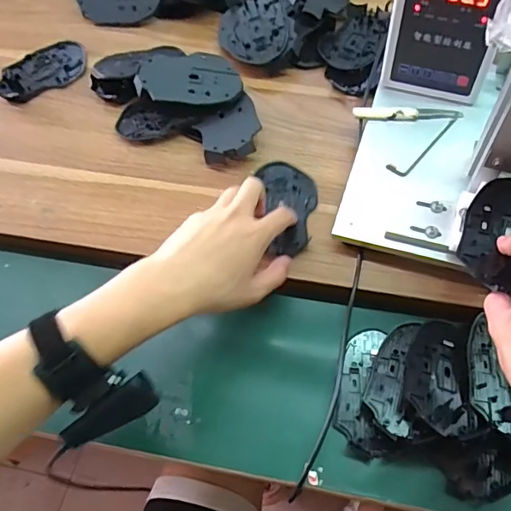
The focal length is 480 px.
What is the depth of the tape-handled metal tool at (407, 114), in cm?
51.5
